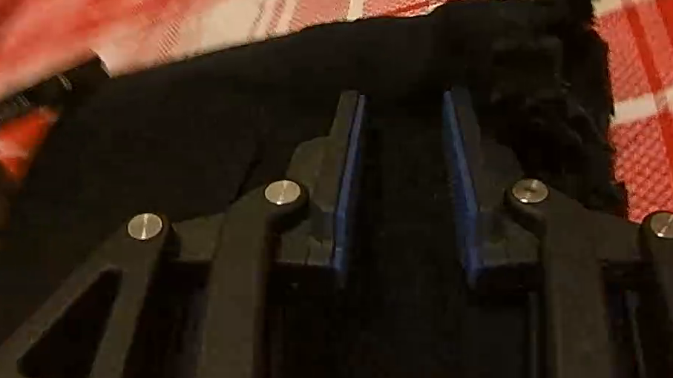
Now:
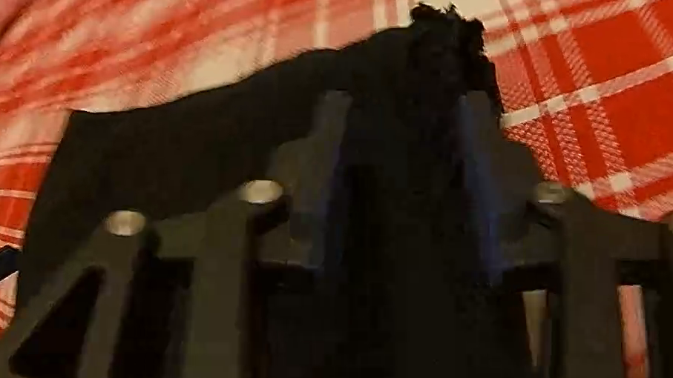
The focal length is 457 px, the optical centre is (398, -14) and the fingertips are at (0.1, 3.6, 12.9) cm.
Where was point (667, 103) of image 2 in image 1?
out of view
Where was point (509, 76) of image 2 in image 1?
[614, 51]
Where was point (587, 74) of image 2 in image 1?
out of view
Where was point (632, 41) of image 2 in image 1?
out of view
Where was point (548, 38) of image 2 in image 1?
out of view
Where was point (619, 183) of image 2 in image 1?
out of view
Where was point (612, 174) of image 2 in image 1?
out of view
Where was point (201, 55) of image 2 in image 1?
out of view
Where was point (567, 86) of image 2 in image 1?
out of view
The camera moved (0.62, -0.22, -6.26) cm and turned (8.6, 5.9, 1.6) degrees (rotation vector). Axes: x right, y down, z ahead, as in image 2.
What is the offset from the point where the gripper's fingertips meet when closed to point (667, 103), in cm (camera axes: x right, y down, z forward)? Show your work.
Match in image 1: out of view, so can't triangulate
Estimated depth ≈ 15.4 cm
Right of the camera ≈ 10.6 cm
Down from the camera ≈ 4.6 cm
From the fingertips = (right, down, depth) - fingertips = (10.6, 4.6, 15.4) - (0.1, 3.6, 12.9) = (10.5, 1.0, 2.5) cm
Between the fingers? no
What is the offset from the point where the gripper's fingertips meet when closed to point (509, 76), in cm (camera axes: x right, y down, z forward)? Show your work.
Match in image 1: (614, 51)
Lens distortion: too large to triangulate
Estimated depth ≈ 20.0 cm
Right of the camera ≈ 5.0 cm
Down from the camera ≈ 4.1 cm
From the fingertips = (right, down, depth) - fingertips = (5.0, 4.1, 20.0) - (0.1, 3.6, 12.9) = (4.9, 0.5, 7.1) cm
Between the fingers? no
